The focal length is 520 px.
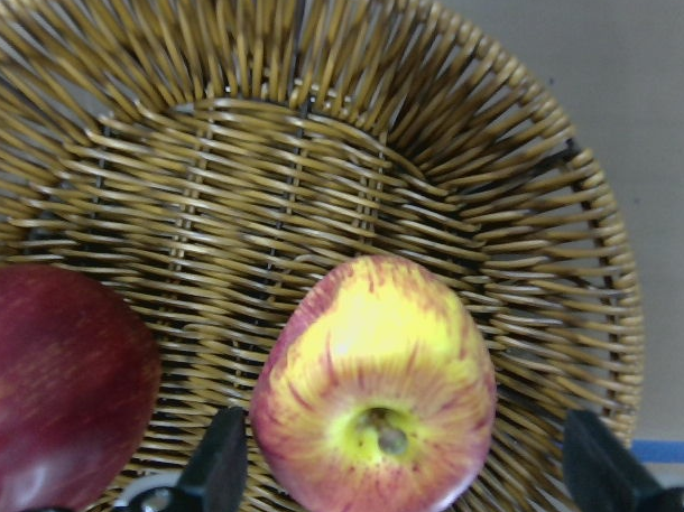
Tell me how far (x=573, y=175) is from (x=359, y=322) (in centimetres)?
7.7

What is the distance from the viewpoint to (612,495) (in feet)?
0.377

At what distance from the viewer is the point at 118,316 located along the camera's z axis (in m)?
0.154

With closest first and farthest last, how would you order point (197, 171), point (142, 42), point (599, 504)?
point (599, 504) < point (142, 42) < point (197, 171)

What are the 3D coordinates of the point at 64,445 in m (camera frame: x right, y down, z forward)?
(-0.067, 0.046, 0.127)

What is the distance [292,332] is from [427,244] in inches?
2.64

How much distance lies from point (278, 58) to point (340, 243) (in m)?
0.064

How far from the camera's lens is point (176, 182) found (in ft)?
0.586

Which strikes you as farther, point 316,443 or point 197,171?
point 197,171

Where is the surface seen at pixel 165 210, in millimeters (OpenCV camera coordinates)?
(-61, -16, 180)

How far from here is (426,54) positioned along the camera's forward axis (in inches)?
5.89

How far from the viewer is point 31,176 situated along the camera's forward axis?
17.4cm

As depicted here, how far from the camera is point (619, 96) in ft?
0.609

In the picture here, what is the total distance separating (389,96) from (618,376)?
0.114 m

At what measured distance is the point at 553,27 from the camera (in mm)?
182

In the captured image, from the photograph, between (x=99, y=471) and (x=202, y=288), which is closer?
(x=99, y=471)

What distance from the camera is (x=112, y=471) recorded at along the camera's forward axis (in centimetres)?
14.6

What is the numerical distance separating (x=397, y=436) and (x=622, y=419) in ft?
0.268

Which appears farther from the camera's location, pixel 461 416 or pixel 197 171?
pixel 197 171

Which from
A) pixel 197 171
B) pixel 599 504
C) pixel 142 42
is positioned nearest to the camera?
pixel 599 504

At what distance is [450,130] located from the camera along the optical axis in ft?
0.539

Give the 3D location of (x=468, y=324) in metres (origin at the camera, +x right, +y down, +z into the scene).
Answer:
(0.033, 0.018, 0.134)

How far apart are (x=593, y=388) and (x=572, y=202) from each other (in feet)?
0.206
